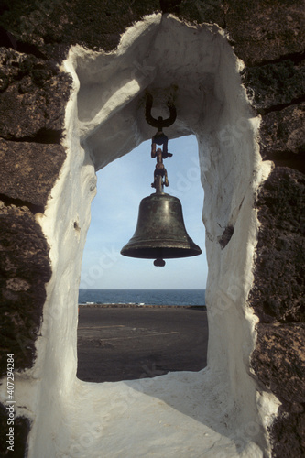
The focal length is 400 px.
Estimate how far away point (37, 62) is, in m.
0.888
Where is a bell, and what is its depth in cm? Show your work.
Position in the image: (160, 231)
Opposite edges: (160, 193), (160, 266)
Size in the image = 266 - 193 = 73 px
Actual size ≈ 21.7 cm
Distance from the camera = focal length * actual size / size in the image = 400 * 21.7 / 73 = 118.9 cm
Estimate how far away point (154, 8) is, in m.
0.930
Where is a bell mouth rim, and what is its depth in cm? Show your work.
Position in the image: (161, 252)
Opposite edges: (121, 253), (201, 251)
Size in the image = sqrt((201 - 121)^2 + (253 - 251)^2) = 80 px
Actual size ≈ 25.4 cm
Distance from the camera = focal length * actual size / size in the image = 400 * 25.4 / 80 = 127.0 cm
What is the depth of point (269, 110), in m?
0.915
